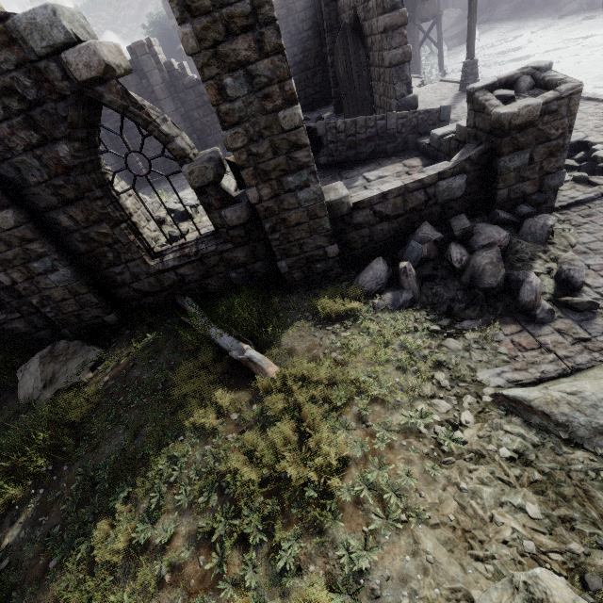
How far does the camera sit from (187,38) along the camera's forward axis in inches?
165

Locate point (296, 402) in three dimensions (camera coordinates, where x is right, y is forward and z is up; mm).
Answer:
(-74, 4312, -1449)

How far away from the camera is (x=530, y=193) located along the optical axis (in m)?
6.22

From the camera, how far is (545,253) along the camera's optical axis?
18.0 ft

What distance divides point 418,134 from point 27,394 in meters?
12.7

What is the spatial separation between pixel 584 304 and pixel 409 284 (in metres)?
2.58

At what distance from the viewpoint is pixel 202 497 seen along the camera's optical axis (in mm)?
3719

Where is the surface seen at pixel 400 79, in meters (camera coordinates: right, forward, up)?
(3.50, 10.62, 7.81)

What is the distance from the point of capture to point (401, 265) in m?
5.90

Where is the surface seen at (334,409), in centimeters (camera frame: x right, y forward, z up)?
(46, 430, -154)

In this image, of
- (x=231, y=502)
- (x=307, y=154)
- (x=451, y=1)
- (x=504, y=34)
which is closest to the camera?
(x=231, y=502)

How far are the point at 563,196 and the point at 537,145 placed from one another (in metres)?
2.22

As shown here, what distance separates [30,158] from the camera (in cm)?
516

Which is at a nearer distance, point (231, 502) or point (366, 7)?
point (231, 502)

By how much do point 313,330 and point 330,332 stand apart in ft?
1.11

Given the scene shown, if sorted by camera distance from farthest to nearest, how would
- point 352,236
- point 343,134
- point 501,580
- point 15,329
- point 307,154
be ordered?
point 343,134 > point 15,329 > point 352,236 > point 307,154 > point 501,580

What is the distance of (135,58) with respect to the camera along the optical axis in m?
15.0

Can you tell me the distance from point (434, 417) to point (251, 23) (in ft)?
19.4

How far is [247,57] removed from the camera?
4.40 m

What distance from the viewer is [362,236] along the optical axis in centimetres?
677

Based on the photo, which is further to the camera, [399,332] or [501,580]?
[399,332]

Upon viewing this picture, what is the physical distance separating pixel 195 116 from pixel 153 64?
2784 mm

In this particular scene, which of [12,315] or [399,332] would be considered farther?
[12,315]
